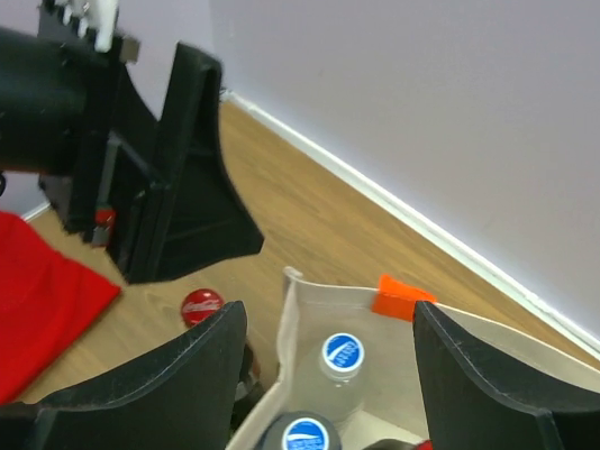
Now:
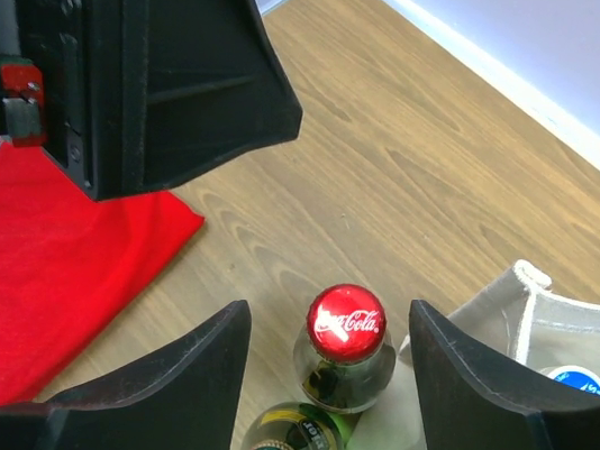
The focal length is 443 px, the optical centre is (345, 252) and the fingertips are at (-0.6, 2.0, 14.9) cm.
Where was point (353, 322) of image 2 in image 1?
[207, 307]
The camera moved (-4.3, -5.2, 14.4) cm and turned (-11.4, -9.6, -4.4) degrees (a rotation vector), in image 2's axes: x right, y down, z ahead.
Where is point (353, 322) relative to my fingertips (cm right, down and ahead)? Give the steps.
Match in image 1: (207, 307)
Lens distortion: small
With the camera's turn undone = (207, 307) rotated by (11.4, 9.6, 4.4) degrees = (285, 210)
Disparity in y = 210 - 322 = -112 px
Pixels from centre = 210 - 252 = -42 px
Depth = (focal length * move down - pixels from centre * move ahead) / disparity = (443 * (-5.2) - (-42) * 14.4) / (-112) = (-2303.6 - (-604.8)) / (-112) = -1698.8 / (-112) = 15.2 cm
Right of the camera = (x - centre x) * depth / focal length = (353 - 345) * 15.2 / 443 = 0.3 cm
Down from the camera = (y - centre y) * depth / focal length = (322 - 252) * 15.2 / 443 = 2.4 cm
Offset = (right, down, depth) - fingertips = (0.3, 2.4, 15.2) - (-0.6, 2.0, 14.9) = (0.9, 0.4, 0.3) cm
If I closed now, would that point be between the fingertips? yes
